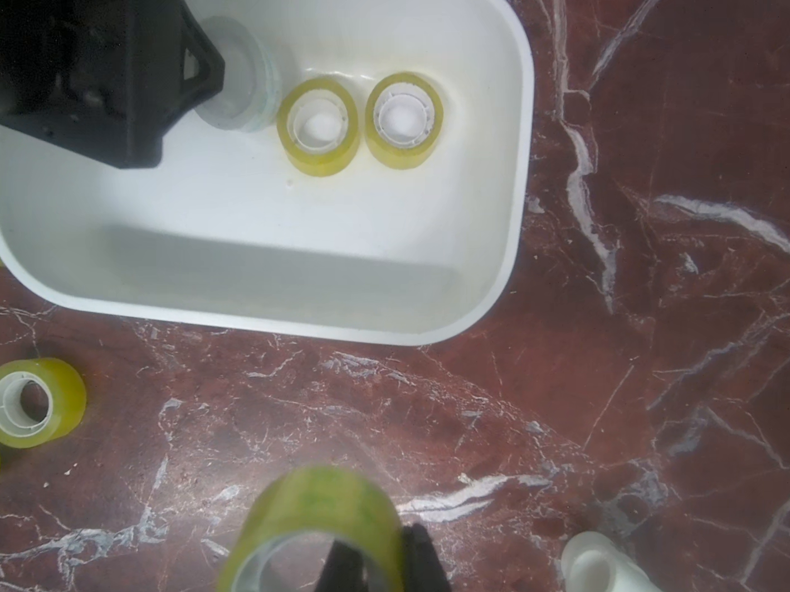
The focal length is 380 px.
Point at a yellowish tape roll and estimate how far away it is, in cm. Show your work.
Location: (18, 430)
Edge pixels: (18, 360), (47, 440)
Size in the image = sqrt((47 - 18)^2 + (440 - 360)^2) = 85 px
True size ≈ 4.6 cm
Depth = focal length * true size / size in the image = 380 * 4.6 / 85 = 20.6 cm
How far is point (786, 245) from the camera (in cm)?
24.5
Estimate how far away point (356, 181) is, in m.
0.235
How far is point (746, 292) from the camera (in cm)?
24.5
